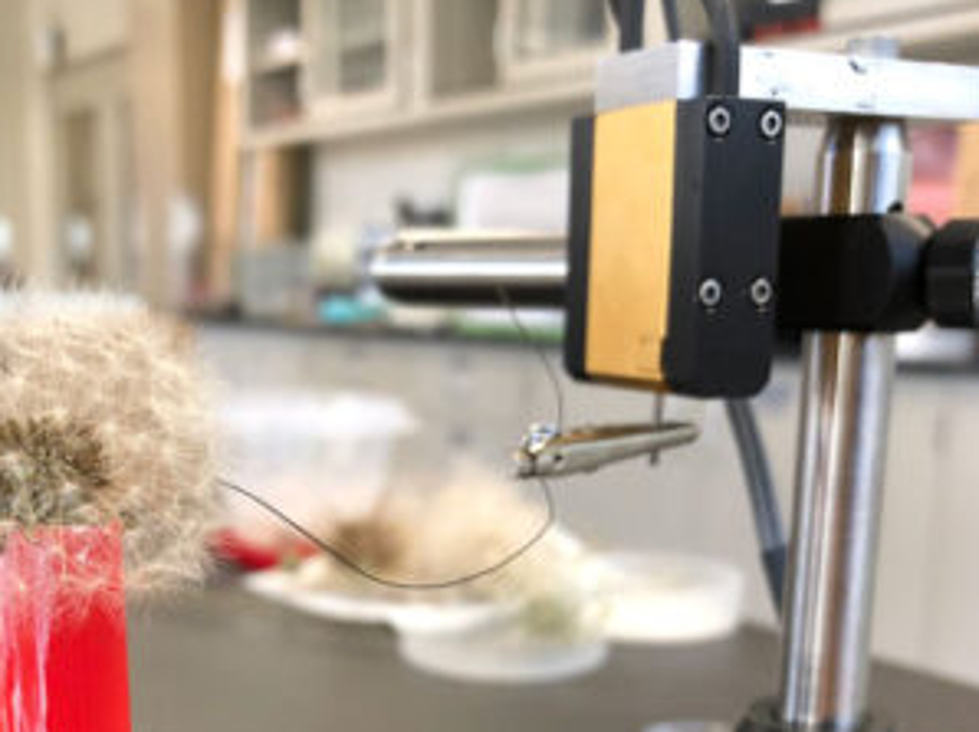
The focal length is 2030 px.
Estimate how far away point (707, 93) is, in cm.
24.9
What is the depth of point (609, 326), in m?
0.27
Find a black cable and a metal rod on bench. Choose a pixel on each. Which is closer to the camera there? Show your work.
Black cable: at (760, 494), depth ≈ 31.0 cm
Metal rod on bench: at (839, 461), depth ≈ 26.8 cm
Compare the depths: 26.8 < 31.0
Closer to the camera: metal rod on bench
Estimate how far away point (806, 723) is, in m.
0.27
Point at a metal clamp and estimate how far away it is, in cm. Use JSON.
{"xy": [596, 444], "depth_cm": 26.0}
